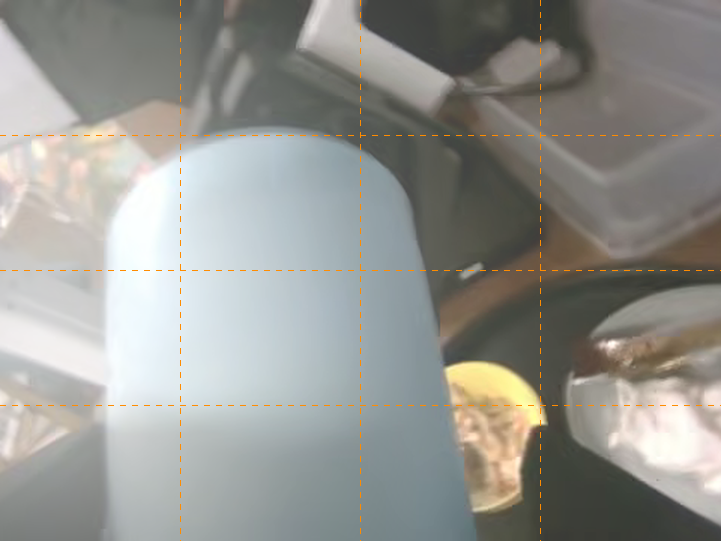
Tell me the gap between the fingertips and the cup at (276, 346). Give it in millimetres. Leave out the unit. 31
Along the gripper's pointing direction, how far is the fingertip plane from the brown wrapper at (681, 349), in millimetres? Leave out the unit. 226
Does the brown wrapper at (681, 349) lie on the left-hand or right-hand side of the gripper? right
